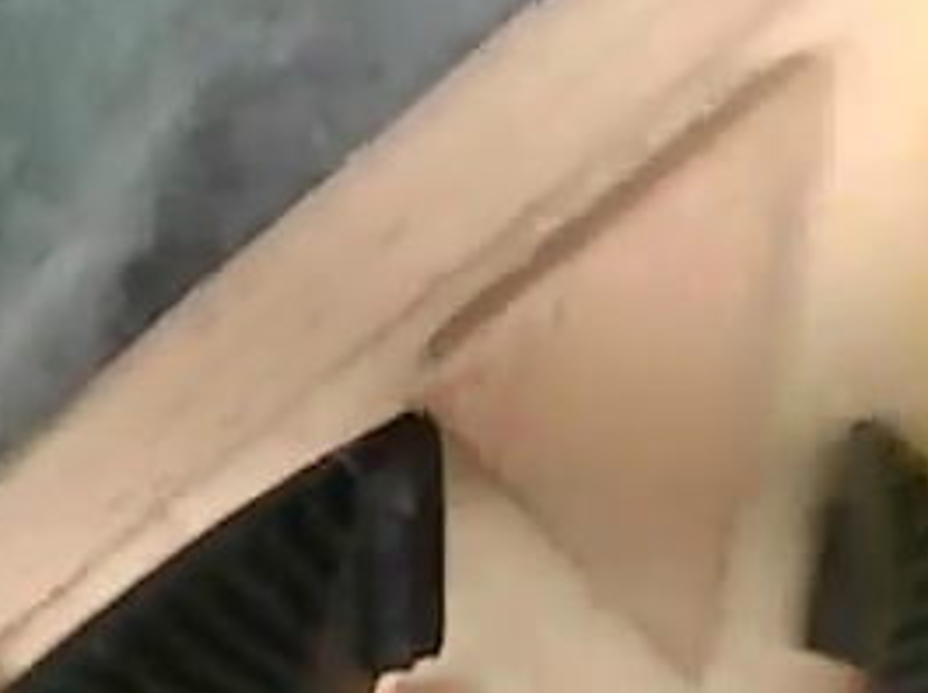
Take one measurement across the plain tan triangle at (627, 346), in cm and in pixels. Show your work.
True size ≈ 2.4 cm
Endpoints: (458, 316), (772, 373)
Size in the image = √((772 − 458)² + (373 − 316)²) = 319 px
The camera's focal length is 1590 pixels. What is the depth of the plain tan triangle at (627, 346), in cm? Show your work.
Depth = focal length × true size / size in the image = 1590 × 2.4 / 319 = 12.0 cm
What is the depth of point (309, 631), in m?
0.10
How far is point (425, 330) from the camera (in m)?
0.12
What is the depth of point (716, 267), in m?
0.12
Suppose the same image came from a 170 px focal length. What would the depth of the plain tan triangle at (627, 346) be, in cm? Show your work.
Depth = focal length × true size / size in the image = 170 × 2.4 / 319 = 1.3 cm
